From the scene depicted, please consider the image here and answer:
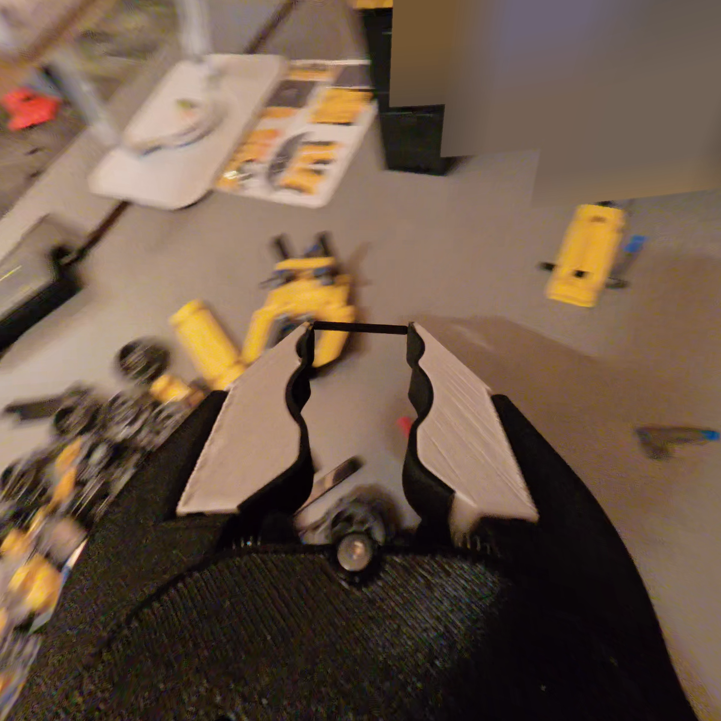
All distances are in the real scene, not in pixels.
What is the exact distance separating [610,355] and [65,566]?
0.360m

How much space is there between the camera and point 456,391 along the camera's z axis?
9.4 cm

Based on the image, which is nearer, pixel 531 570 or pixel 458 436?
pixel 531 570

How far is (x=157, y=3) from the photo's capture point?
221.3cm

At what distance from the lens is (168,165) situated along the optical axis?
1.059ft

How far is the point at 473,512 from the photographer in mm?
62

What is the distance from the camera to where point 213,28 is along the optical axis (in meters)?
0.404

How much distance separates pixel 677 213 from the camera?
0.642ft

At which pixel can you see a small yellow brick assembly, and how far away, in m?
(308, 296), 0.217 m

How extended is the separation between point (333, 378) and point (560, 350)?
0.144 metres

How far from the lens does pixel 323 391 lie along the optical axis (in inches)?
8.19

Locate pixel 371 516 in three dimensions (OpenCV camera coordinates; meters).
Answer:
(0.006, 0.084, 0.162)

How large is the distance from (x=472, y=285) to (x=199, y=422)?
19.0 centimetres

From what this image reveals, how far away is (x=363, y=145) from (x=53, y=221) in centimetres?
35.5

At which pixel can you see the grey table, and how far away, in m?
[507,370], 0.187 m

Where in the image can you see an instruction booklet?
(304, 128)

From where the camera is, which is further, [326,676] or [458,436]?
[458,436]

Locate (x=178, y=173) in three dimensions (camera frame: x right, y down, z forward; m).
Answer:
(-0.190, -0.195, 0.315)

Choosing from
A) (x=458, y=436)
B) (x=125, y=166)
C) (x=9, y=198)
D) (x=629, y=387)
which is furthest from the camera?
(x=9, y=198)

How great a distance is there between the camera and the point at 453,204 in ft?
0.772
